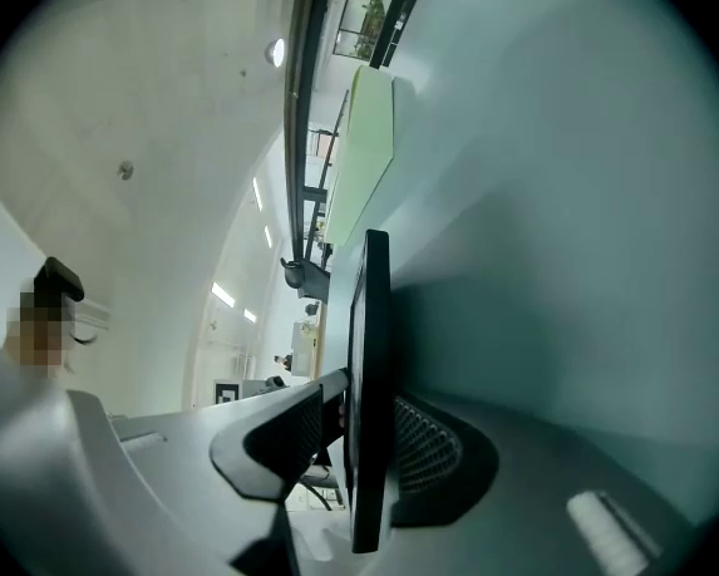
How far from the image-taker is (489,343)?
2.41 inches

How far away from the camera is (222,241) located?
214.8 cm

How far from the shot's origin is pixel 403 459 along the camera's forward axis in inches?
2.74

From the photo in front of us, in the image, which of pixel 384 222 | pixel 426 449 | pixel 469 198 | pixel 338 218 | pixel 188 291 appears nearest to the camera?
pixel 426 449

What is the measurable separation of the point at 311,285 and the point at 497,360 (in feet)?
4.330

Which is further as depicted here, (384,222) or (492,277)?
(384,222)

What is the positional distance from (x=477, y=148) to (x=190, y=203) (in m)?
3.050

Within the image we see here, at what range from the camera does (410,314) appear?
126mm

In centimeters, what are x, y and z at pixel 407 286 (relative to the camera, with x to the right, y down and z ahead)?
(3.5, -0.1, 13.7)

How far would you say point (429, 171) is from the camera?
0.117 m

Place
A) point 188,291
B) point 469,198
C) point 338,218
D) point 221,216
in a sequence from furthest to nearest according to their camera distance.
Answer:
point 221,216, point 188,291, point 338,218, point 469,198

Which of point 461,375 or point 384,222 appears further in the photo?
point 384,222

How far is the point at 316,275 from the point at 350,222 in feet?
2.841

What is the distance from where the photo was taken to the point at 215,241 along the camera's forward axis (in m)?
2.070

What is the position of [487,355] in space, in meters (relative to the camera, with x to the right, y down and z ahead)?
(0.048, 0.025, 0.061)

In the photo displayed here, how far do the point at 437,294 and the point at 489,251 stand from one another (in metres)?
0.039

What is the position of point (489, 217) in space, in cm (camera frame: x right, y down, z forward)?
(5.3, -2.9, 6.6)

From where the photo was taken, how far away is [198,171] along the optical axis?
6.416 feet

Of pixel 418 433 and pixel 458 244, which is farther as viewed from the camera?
pixel 458 244

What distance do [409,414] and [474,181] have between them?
111 mm

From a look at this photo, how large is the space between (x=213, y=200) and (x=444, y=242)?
310.5cm

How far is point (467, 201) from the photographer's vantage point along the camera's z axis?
3.15 inches

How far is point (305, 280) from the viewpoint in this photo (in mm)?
1301
